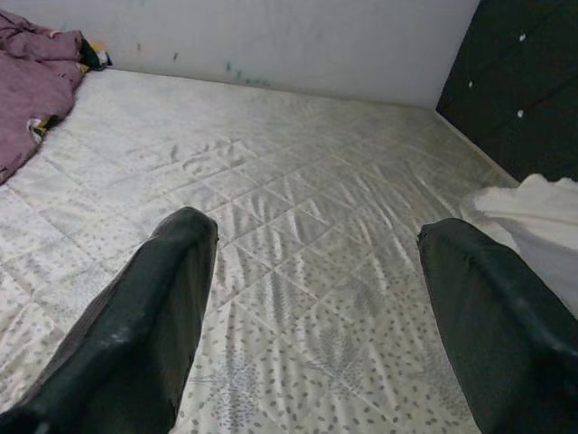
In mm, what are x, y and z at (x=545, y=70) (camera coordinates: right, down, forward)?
(713, -396, 1018)

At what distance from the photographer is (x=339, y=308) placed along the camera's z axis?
0.59 meters

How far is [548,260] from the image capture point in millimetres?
655

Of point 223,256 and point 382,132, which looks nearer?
point 223,256

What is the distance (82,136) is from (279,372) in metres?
0.74

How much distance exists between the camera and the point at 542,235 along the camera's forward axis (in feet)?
2.23

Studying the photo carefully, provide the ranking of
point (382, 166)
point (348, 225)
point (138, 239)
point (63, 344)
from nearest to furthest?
point (63, 344), point (138, 239), point (348, 225), point (382, 166)

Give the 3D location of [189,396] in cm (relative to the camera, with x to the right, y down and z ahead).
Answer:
(-12.3, 22.5, 44.5)

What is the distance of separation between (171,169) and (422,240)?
79.6 centimetres

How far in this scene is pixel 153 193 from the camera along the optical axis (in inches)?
29.51

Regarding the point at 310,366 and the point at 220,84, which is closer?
the point at 310,366

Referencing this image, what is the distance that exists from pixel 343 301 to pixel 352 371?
4.83 inches

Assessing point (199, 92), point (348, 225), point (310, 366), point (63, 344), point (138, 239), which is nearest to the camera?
point (63, 344)

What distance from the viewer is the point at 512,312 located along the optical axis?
63mm

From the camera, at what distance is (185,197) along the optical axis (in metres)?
0.76

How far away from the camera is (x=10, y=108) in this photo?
864 mm

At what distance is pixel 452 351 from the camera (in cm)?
8.5

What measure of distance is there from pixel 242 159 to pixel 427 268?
84.5cm

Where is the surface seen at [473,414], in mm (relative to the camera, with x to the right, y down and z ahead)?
(38, 42, 76)

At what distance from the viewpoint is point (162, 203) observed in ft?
2.40

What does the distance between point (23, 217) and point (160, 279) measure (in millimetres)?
731

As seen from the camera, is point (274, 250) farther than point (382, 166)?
No

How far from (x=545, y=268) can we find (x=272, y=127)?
0.77m
